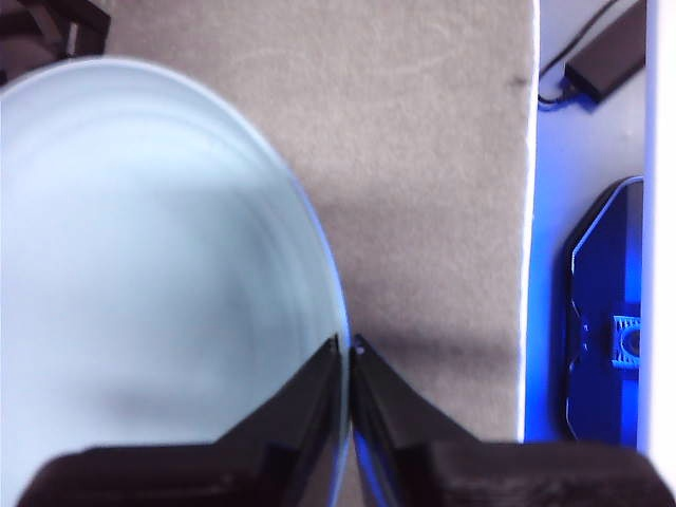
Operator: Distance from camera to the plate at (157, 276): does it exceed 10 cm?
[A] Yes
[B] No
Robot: [A]
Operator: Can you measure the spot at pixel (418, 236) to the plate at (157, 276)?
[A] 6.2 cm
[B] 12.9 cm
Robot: [B]
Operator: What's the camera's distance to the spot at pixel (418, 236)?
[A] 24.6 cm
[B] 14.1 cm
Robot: [A]
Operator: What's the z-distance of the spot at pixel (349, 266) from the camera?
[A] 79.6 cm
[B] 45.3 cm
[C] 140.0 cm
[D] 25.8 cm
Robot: [D]
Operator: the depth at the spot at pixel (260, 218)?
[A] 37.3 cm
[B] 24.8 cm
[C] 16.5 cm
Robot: [C]
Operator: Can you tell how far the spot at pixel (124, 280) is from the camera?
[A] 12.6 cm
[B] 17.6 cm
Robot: [B]
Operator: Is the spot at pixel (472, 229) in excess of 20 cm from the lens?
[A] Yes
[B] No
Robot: [A]
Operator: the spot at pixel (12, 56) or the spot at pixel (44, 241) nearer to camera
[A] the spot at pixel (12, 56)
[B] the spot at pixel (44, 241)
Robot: [B]
